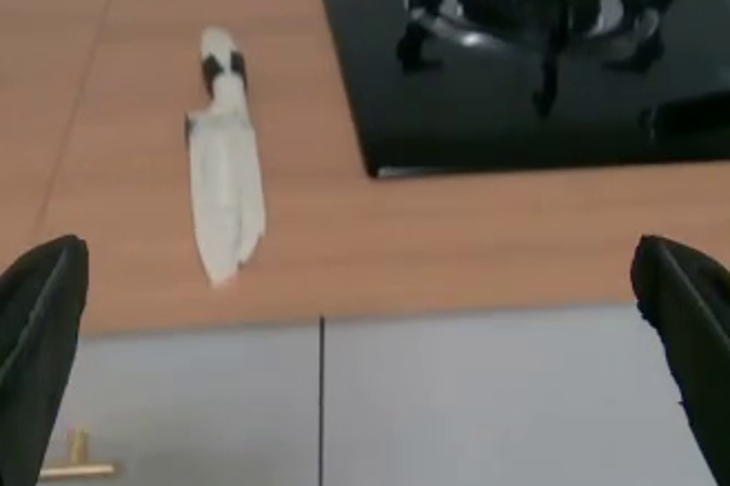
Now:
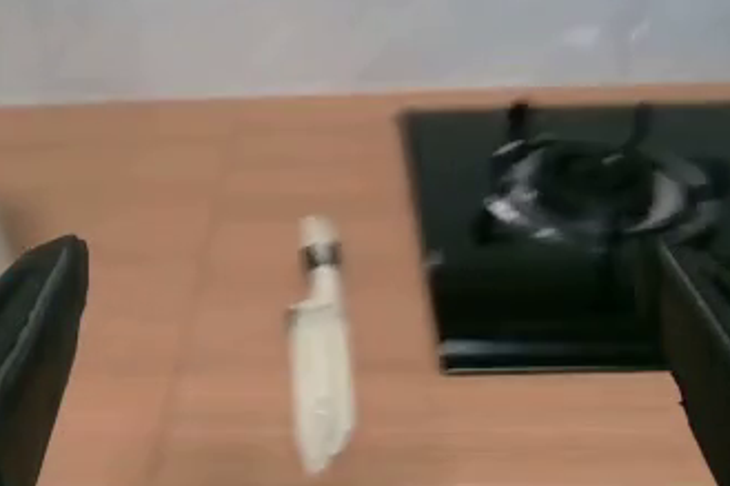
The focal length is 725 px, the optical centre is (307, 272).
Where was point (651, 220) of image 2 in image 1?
[598, 28]
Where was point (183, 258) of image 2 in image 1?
[58, 79]
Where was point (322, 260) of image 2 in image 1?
[226, 68]
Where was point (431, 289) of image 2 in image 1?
[349, 100]
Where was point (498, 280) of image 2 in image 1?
[428, 88]
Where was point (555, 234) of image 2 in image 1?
[489, 41]
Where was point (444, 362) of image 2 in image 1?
[370, 167]
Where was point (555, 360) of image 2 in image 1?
[496, 160]
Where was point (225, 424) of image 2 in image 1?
[107, 239]
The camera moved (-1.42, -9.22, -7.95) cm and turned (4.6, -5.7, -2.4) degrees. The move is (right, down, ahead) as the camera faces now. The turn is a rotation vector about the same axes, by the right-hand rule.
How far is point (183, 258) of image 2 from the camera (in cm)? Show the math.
Match in image 1: (58, 79)
Lens distortion: small
Corrected for the turn = (58, 79) rotated by (-4.6, 5.7, 2.4) degrees = (147, 136)
Parallax in y = 136 − 258 = -122 px
Pixels from centre = 136 − 272 = -136 px
Depth = (focal length × move down − pixels from centre × move ahead) / parallax = (725 × (-9.22) − (-136) × (-7.95)) / (-122) = (-6684.5 − 1081.2) / (-122) = -7765.7 / (-122) = 63.7 cm
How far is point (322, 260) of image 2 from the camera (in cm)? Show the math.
Match in image 1: (226, 68)
Lens distortion: small
Corrected for the turn = (226, 68) rotated by (-4.6, 5.7, 2.4) degrees = (307, 129)
Parallax in y = 129 − 260 = -131 px
Pixels from centre = 129 − 272 = -143 px
Depth = (focal length × move down − pixels from centre × move ahead) / parallax = (725 × (-9.22) − (-143) × (-7.95)) / (-131) = (-6684.5 − 1136.85) / (-131) = -7821.35 / (-131) = 59.7 cm
